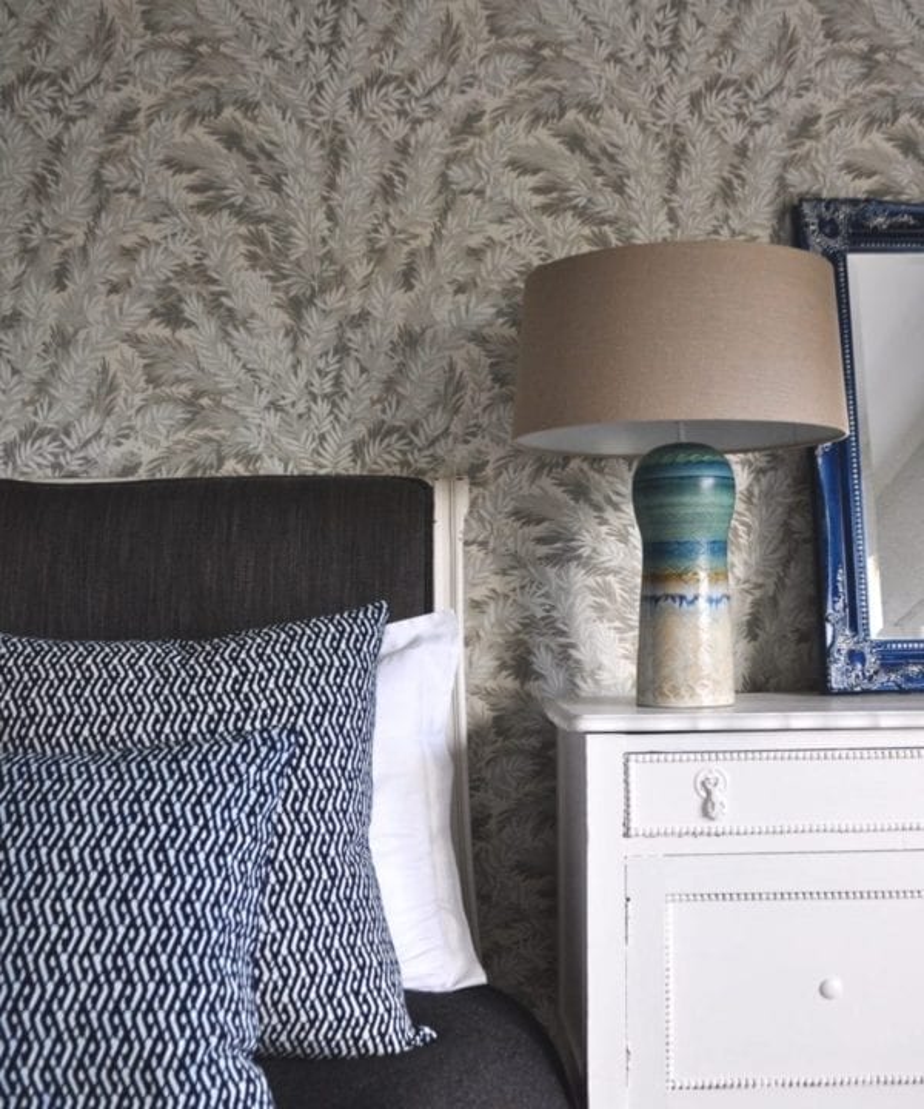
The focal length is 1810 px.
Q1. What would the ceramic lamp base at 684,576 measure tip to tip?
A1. Estimated 35 centimetres.

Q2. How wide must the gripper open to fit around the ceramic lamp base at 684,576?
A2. Close to 11 centimetres.

